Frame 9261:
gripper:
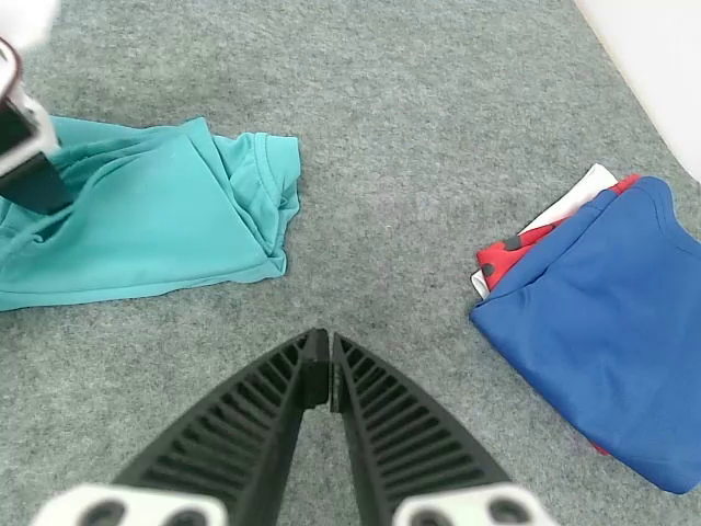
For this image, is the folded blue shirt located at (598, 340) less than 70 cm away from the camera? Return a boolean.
True
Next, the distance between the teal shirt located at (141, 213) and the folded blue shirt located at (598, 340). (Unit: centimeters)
27.6
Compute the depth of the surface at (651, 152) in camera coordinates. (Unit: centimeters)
46.3
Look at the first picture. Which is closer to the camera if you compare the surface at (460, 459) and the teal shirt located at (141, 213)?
surface at (460, 459)
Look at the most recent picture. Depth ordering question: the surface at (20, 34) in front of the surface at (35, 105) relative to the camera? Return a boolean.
False
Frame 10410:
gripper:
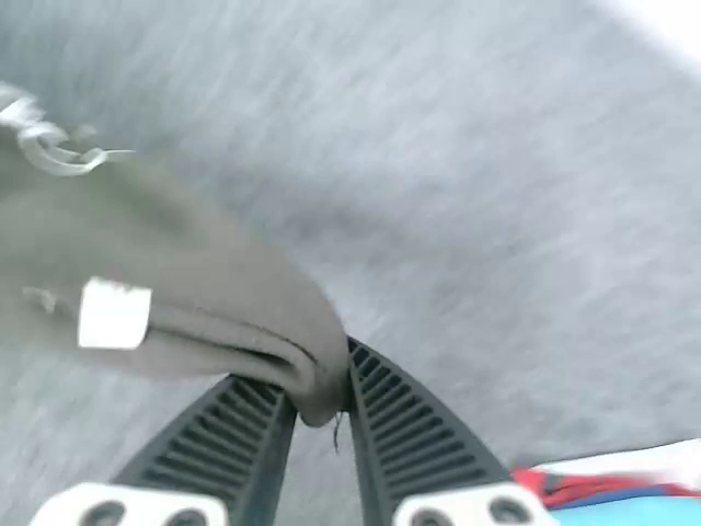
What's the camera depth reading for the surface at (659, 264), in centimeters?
39.4
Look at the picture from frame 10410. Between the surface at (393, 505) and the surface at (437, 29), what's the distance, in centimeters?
33.6
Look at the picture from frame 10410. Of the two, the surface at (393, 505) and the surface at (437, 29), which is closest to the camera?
surface at (393, 505)
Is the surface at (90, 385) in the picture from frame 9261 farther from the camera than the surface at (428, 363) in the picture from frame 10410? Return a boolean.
False
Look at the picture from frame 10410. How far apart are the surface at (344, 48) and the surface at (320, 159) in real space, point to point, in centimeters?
7.6
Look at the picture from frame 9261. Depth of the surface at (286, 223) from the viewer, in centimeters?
31.4
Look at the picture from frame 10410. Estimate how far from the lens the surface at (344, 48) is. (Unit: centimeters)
32.5
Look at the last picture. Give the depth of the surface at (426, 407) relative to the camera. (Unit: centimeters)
10.9
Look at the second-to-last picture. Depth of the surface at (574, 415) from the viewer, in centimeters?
28.3
